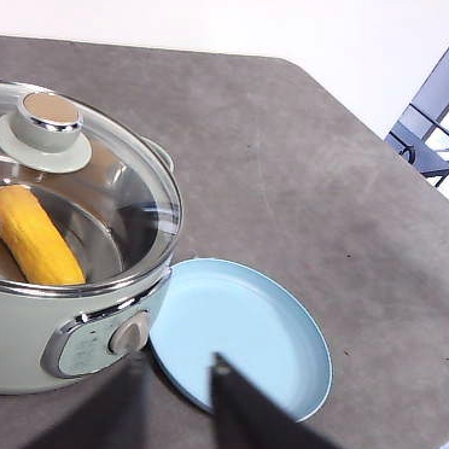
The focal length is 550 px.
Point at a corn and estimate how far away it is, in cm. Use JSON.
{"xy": [35, 235], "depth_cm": 44.3}
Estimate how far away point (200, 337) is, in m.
0.539
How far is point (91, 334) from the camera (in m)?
0.379
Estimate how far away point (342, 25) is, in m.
1.259
